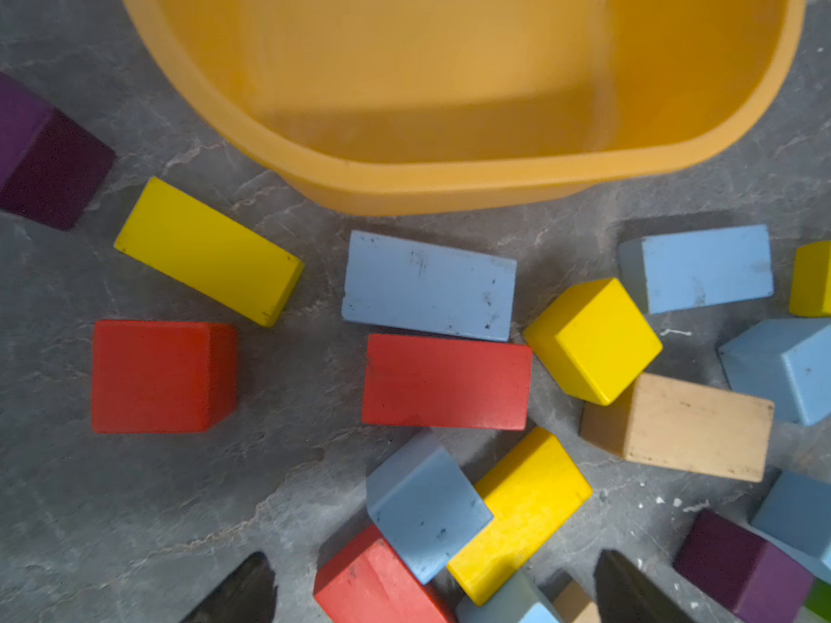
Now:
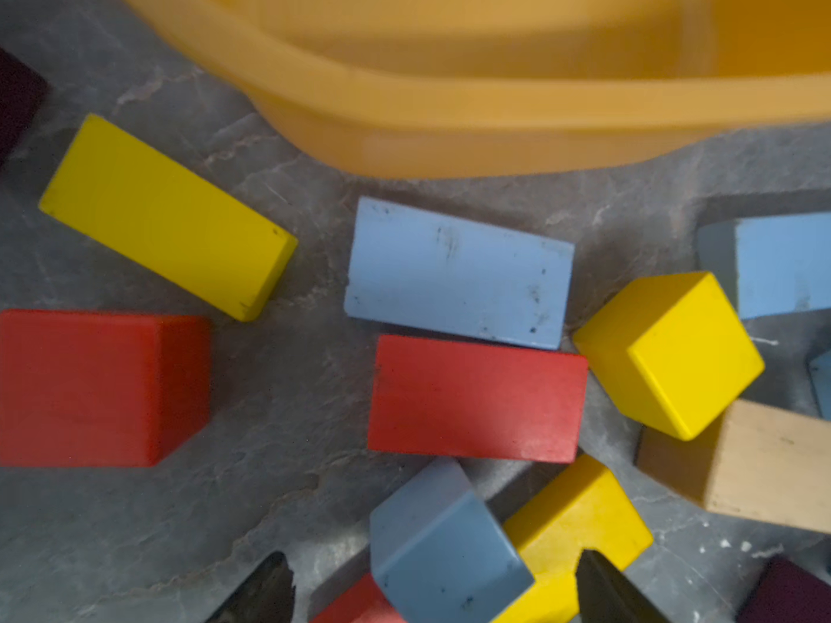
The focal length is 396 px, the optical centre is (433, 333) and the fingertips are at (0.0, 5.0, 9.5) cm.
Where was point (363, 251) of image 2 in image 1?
[355, 270]
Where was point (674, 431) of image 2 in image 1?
[596, 399]
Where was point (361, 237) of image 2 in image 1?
[353, 260]
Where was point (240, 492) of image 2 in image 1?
[262, 464]
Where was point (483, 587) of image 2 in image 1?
[453, 521]
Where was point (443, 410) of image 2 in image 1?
[420, 390]
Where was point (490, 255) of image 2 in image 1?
[452, 270]
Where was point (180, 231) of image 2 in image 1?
[218, 260]
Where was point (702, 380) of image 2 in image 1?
[615, 359]
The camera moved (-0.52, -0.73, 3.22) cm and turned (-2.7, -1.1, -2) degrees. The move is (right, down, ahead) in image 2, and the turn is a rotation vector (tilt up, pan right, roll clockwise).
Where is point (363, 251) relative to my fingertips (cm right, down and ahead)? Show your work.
Same point in image 1: (355, 270)
Lens distortion: small
With the camera's turn undone = (355, 270) rotated by (2.7, 1.1, 2) degrees = (365, 248)
Disparity in y = 248 − 251 = -3 px, too small to triangulate
Depth by eye ≈ 9.9 cm
Right of the camera ≈ -1.8 cm
Down from the camera ≈ -1.9 cm
From the fingertips = (right, down, depth) − fingertips = (-1.8, -1.9, 9.9) − (0.0, 5.0, 9.5) = (-1.8, -6.9, 0.4) cm
Would the fingertips close on that exact spot? no
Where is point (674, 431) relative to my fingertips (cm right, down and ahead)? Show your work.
Same point in image 1: (596, 399)
Lens distortion: small
With the camera's turn undone = (596, 399) rotated by (2.7, 1.1, 2) degrees = (602, 386)
Disparity in x = 602 − 674 = -72 px
Pixels from centre = 602 − 433 = 169 px
Depth = (focal length × move right − pixels from centre × move ahead) / disparity = (396 × (-0.52) − 169 × 3.22) / (-72) = (-205.92 − 544.18) / (-72) = -750.1 / (-72) = 10.4 cm
Right of the camera ≈ 6.3 cm
Down from the camera ≈ 2.4 cm
From the fingertips = (right, down, depth) − fingertips = (6.3, 2.4, 10.4) − (0.0, 5.0, 9.5) = (6.3, -2.6, 0.9) cm
Would the fingertips close on that exact spot? no
